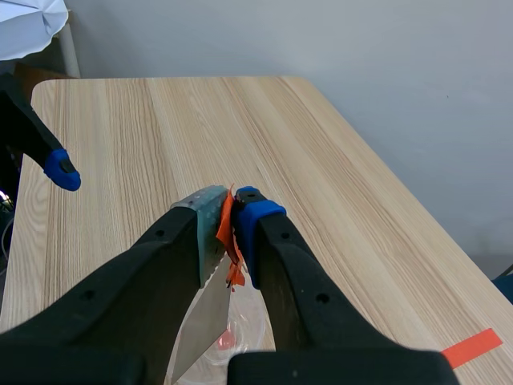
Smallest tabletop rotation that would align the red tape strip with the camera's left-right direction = 21°
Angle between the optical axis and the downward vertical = 45°
